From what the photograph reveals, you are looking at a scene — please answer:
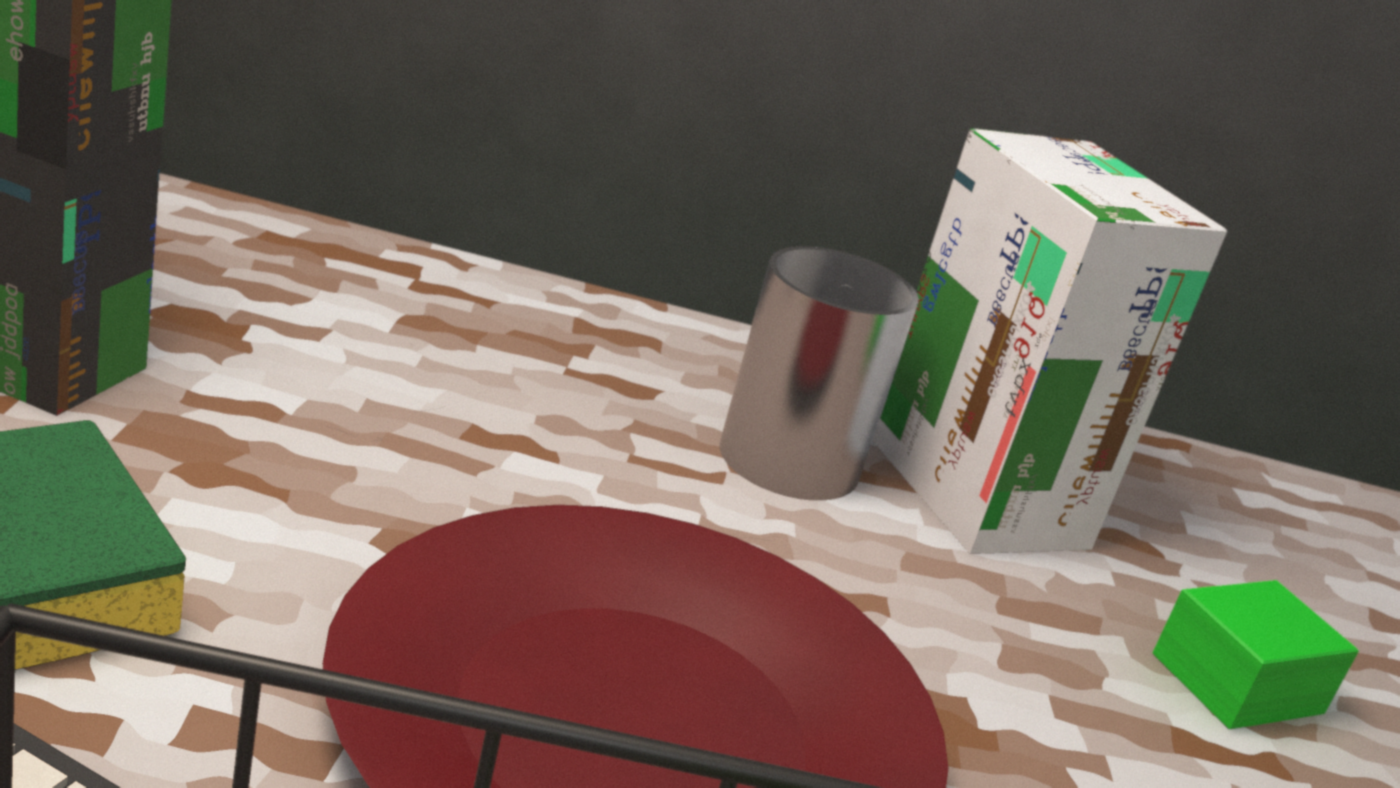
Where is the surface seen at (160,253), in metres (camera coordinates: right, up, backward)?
(-0.263, 0.068, -0.717)

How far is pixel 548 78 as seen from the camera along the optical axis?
3.060 feet

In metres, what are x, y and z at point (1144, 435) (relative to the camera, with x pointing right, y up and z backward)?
(0.241, -0.022, -0.797)

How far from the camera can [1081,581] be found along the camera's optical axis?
0.65 metres

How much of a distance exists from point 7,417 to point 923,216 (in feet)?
1.88

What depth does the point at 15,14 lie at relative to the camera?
1.671ft

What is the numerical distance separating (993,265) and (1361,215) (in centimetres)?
41.2

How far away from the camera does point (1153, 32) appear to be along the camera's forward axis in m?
0.88

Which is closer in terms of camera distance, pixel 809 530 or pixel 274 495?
pixel 274 495

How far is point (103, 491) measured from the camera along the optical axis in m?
0.49

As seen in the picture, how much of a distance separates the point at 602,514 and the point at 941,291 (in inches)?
7.82

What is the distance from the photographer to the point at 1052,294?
1.949ft

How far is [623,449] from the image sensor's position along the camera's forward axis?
65.4 cm

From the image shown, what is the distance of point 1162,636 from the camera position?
0.60 meters

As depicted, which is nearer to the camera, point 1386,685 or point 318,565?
point 318,565

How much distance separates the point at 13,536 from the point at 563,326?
33.5 centimetres

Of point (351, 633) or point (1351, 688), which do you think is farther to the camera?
point (1351, 688)

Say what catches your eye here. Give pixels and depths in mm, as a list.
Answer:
- mug (816,372): 623 mm
- block (1254,653): 560 mm
